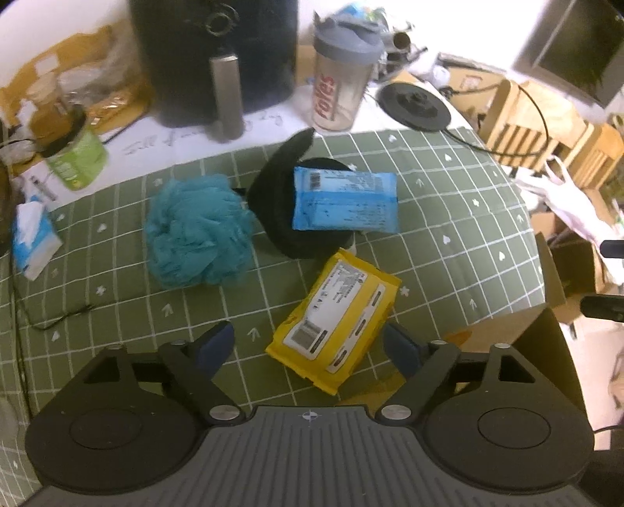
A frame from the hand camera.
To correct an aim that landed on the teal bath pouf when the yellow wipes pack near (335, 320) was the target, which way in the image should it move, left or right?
right
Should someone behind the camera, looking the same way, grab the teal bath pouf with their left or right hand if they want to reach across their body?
right
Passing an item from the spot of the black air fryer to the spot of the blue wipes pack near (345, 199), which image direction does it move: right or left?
right
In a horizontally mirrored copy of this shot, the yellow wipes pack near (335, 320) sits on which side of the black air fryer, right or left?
left
